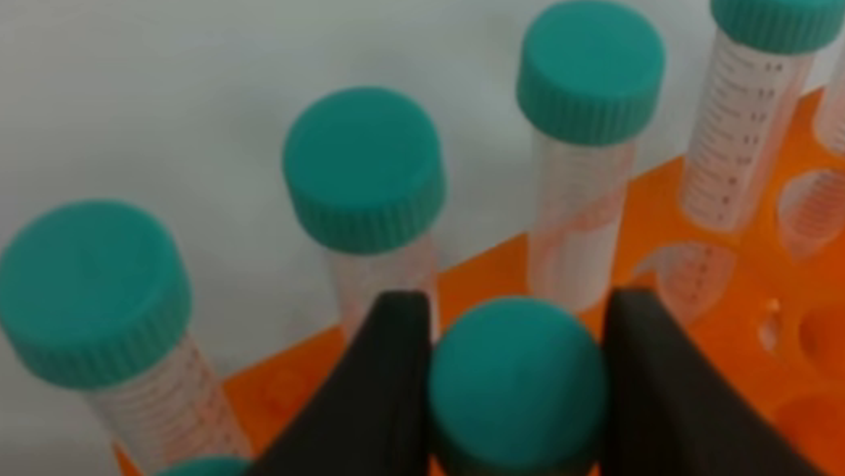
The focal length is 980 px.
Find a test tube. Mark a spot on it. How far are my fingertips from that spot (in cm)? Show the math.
Where the fingertips would meet: pixel (517, 362), depth ≈ 12.4 cm
Test tube: pixel (518, 392), depth ≈ 10.6 cm
Ahead = object depth - fingertip depth = 10.6 - 12.4 = -1.8 cm
Right of the fingertips ≈ 0.0 cm
Down from the fingertips ≈ -0.1 cm
Total distance = √(ahead² + right² + down²) = √((-1.8)² + 0.0² + (-0.1)²) = 1.8 cm
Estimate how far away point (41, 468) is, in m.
0.212
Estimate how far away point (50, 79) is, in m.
0.285
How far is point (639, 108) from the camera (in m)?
0.131
